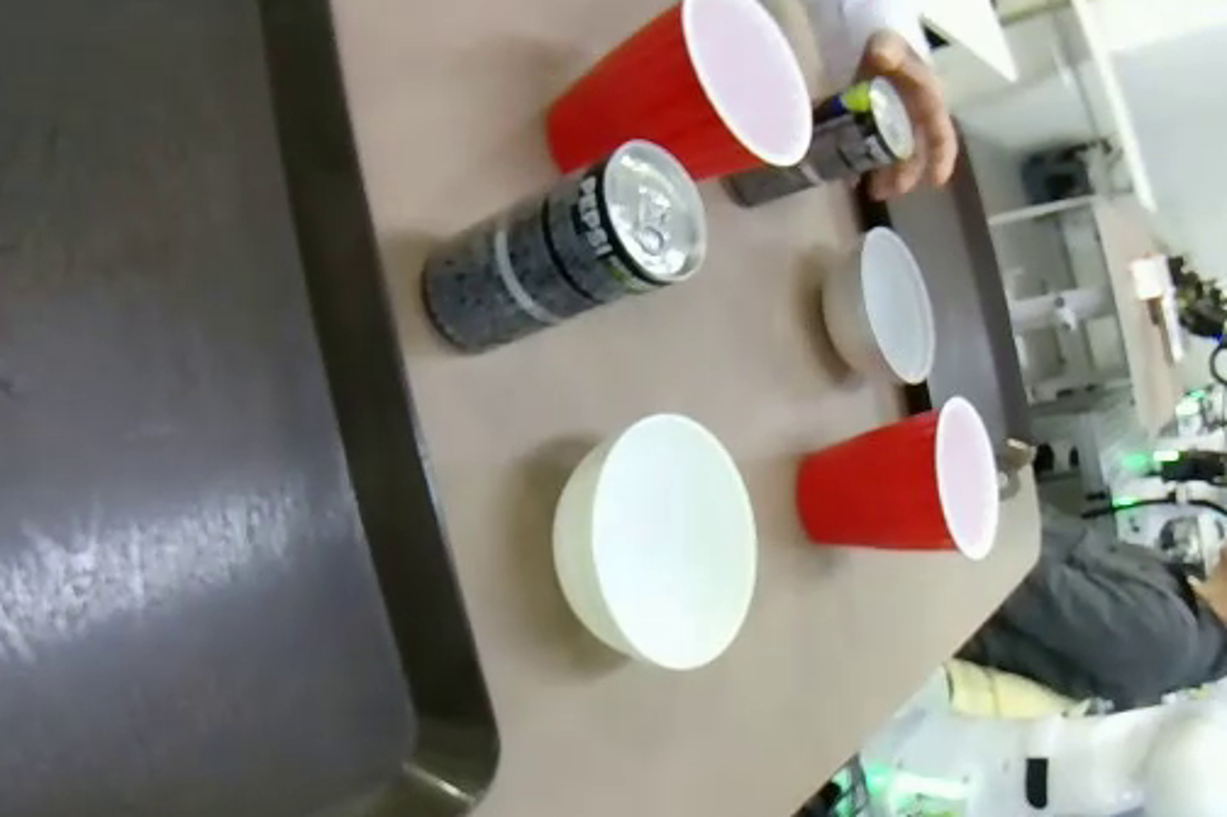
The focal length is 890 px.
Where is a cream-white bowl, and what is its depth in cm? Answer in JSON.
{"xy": [657, 523], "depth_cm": 39.2}
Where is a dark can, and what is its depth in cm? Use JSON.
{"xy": [618, 230], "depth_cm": 28.0}
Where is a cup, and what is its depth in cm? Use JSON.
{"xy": [706, 84], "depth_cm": 34.2}
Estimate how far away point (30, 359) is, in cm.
22.9
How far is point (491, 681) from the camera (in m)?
0.36
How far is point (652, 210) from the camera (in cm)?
29.2
